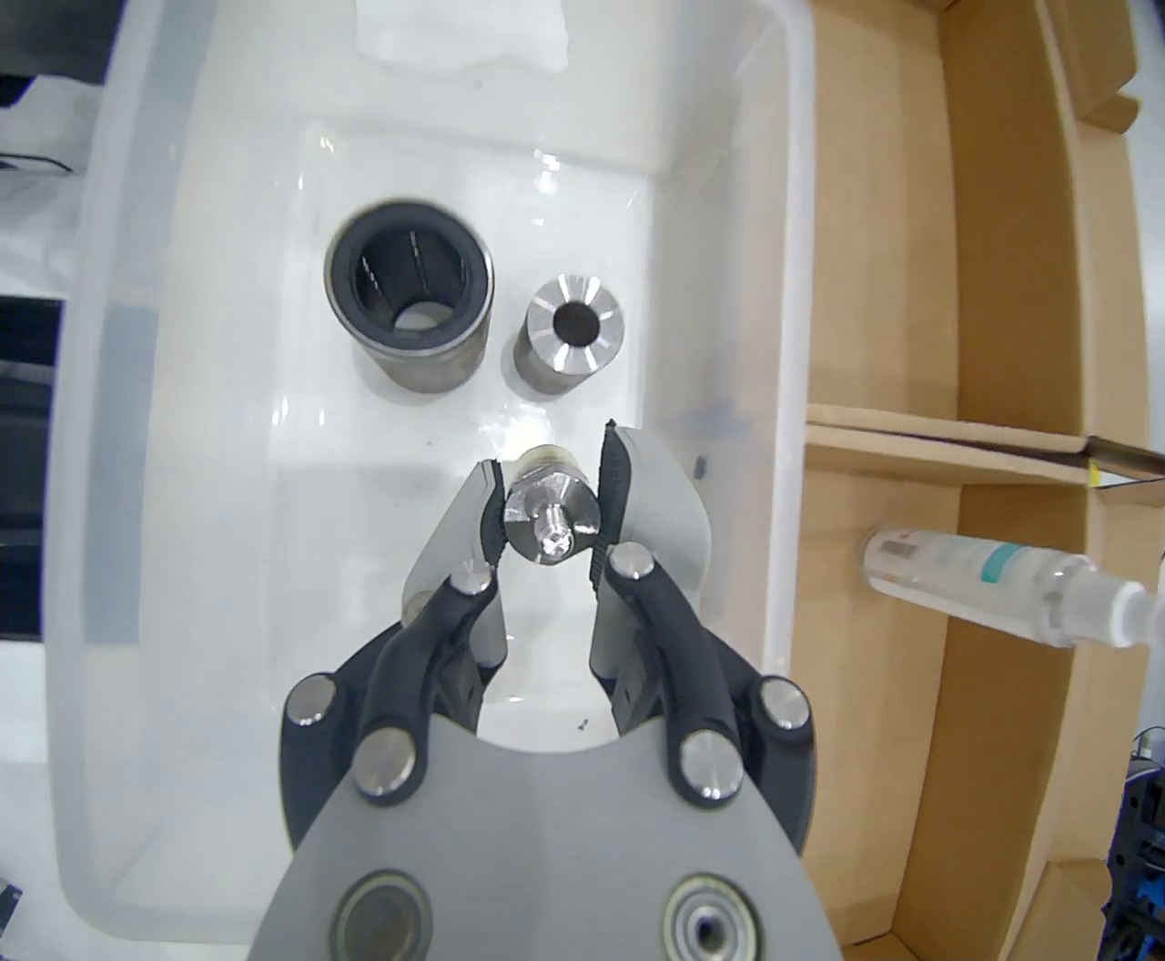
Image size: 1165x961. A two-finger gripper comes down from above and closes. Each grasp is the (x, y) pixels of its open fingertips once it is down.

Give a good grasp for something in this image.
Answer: [[311, 274], [524, 334]]

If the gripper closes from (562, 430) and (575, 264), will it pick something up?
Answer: Yes

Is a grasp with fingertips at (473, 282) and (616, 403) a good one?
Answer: No

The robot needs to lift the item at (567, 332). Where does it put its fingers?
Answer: [[552, 431], [569, 260]]

